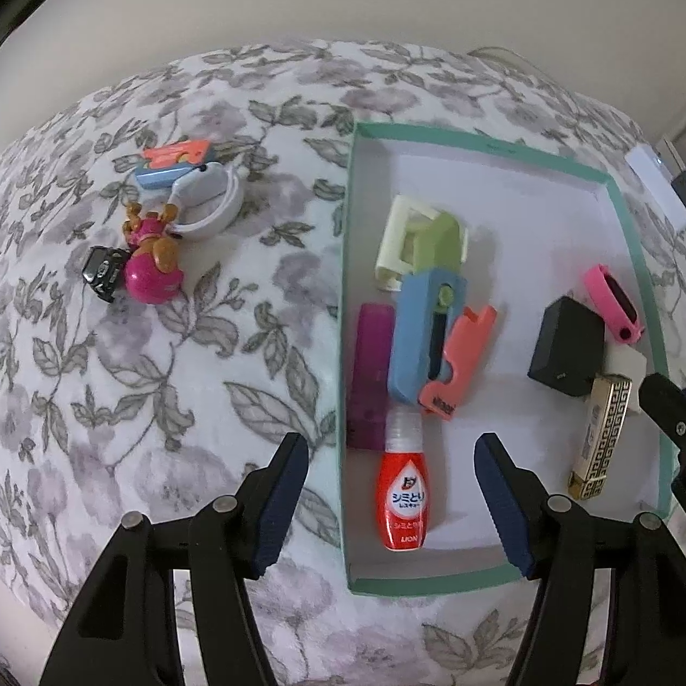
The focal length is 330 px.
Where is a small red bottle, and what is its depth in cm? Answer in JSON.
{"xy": [404, 482], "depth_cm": 15.5}
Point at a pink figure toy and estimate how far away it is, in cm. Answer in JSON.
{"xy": [154, 279], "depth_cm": 15.5}
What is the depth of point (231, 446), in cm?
17.0
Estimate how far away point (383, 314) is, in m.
0.19
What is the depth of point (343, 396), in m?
0.17
